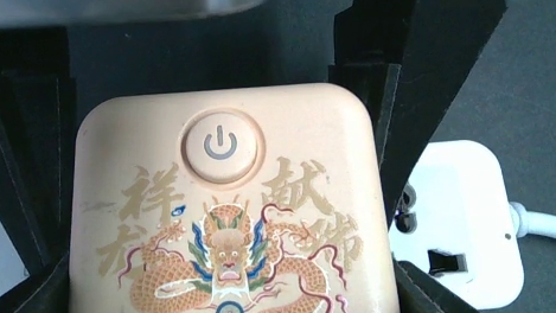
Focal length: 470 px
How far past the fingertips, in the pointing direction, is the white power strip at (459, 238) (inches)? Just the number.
1.4

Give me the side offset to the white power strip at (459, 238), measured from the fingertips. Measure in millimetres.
right: 65

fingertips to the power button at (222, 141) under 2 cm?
No

